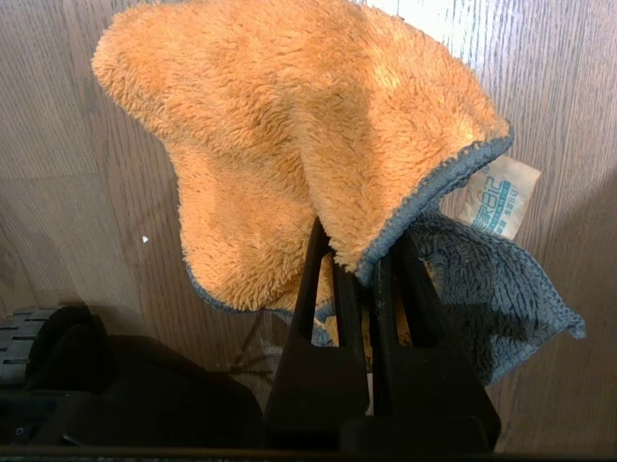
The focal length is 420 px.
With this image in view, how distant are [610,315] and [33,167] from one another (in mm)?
723

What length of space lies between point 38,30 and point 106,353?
0.37m

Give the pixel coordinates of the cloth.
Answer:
(296, 135)

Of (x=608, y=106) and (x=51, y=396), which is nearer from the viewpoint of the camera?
(x=51, y=396)

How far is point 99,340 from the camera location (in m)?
0.52

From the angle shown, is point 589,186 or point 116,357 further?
point 116,357

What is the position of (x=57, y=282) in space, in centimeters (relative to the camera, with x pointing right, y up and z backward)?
(-30.9, -6.3, -50.9)

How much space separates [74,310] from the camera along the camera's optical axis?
0.49 meters

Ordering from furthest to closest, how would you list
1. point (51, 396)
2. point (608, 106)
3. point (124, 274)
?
point (124, 274)
point (608, 106)
point (51, 396)

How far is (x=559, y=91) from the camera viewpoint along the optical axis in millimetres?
411

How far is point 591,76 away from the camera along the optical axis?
0.41 metres

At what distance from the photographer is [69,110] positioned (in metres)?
0.43

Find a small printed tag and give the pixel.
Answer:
(497,195)

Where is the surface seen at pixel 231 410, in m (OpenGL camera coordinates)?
(-0.099, -0.226, -0.520)

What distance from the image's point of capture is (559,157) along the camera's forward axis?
437 mm

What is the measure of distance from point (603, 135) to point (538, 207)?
3.89 inches

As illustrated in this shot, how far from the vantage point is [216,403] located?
0.51 m

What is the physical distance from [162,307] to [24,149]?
23.1 centimetres

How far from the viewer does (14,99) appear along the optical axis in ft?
1.39
